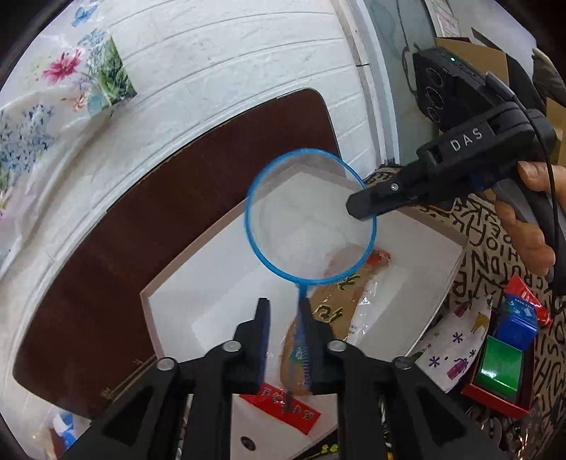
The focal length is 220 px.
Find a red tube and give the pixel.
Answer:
(527,297)

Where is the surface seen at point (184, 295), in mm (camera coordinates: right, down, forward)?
(-143, 68, 283)

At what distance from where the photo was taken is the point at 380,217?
0.236m

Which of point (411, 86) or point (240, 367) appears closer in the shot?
point (240, 367)

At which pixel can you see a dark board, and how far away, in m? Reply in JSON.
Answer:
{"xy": [142, 230], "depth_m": 0.222}

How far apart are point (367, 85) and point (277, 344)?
545 mm

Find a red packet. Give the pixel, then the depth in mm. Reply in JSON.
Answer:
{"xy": [280, 406], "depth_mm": 204}

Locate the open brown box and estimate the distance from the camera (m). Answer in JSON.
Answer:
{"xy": [170, 318], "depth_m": 0.262}

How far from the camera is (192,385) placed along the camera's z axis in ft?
0.193

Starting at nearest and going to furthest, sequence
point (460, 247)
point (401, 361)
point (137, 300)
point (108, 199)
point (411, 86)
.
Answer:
point (401, 361), point (460, 247), point (108, 199), point (137, 300), point (411, 86)

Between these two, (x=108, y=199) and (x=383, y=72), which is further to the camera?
(x=383, y=72)

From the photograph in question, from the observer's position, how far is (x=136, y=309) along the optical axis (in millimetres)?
254

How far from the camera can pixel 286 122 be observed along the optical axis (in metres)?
0.272

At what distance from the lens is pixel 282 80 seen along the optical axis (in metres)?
0.269

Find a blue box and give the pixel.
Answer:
[517, 322]

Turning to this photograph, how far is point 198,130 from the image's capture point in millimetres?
241

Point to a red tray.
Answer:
(495,400)

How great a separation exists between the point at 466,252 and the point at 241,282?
36.0 centimetres

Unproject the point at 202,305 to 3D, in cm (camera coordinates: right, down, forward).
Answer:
(-12.6, 8.9, 31.3)

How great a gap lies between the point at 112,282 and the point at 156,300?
68 mm

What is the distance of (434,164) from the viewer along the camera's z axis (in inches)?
4.65

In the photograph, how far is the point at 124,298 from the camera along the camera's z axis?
23.6 cm

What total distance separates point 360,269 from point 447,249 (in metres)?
0.120
